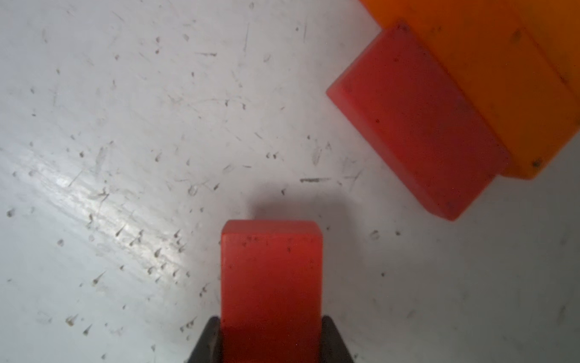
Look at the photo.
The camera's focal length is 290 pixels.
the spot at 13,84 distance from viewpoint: 9.0 centimetres
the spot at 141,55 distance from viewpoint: 9.5 centimetres
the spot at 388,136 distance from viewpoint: 9.8 centimetres
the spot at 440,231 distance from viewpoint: 12.1 centimetres
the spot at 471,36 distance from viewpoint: 9.8 centimetres
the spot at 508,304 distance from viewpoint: 13.0 centimetres
